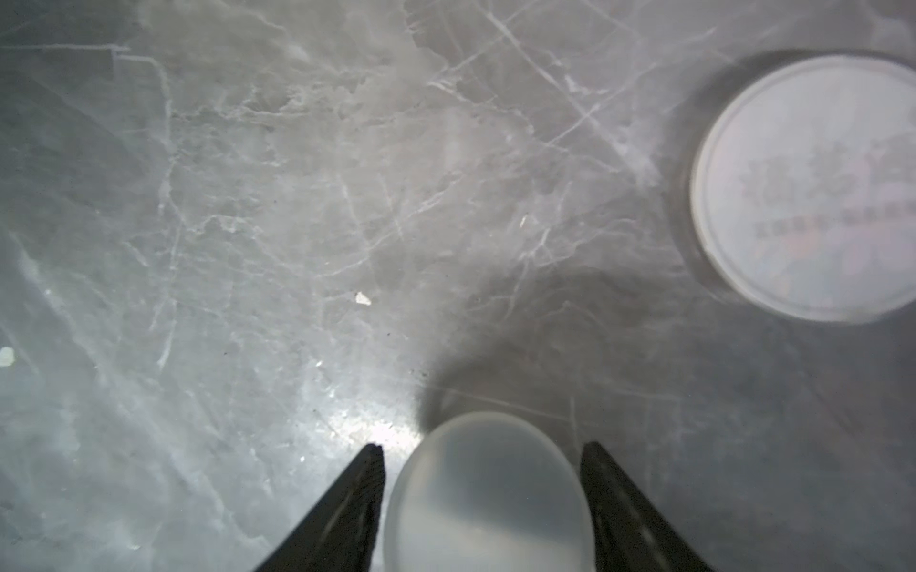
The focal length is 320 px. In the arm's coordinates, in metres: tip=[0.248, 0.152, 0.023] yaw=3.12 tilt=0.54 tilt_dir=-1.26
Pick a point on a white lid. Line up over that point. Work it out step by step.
White lid: pixel (807, 188)
Going straight down, the gripper lands at: (482, 439)
Offset right in the image ≈ 0.094 m
Offset up in the image ≈ 0.075 m
Image right, in the arm's axes = (cos(yaw), sin(yaw)) = (cos(3.12), sin(3.12)) = (-1.000, 0.022)
Image up, in the arm's axes = (-sin(yaw), cos(yaw)) = (-0.022, -1.000)
Move = offset right * image right + offset up * image up = 0.094 * (-1.000, 0.022) + 0.075 * (-0.022, -1.000) = (-0.096, -0.073) m
Goal = tip + move = (0.248, 0.152) + (-0.096, -0.073) = (0.152, 0.079) m
Length of the move = sqrt((-0.096)^2 + (-0.073)^2) = 0.121 m
Lined up before the move (within 0.02 m)? 0.121 >= 0.02, so no
